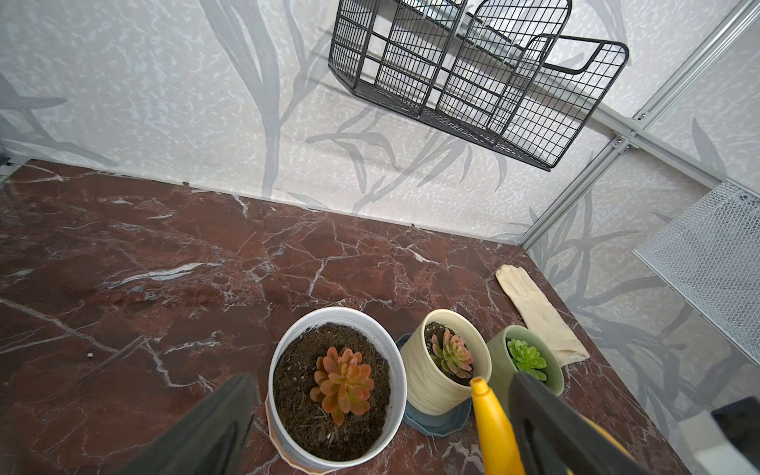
Compared with the jaws, the green pot @ <502, 373> is off to the right.
The off-center distance of the orange succulent @ <341, 377> from the gripper centerline is 35 millimeters left.
The forward offset of the orange succulent @ <341, 377> from the gripper's fingertips along the approach axis is 106 millimeters.
To be level with the green pot @ <502, 373>, the gripper must still advance 195 millimeters.
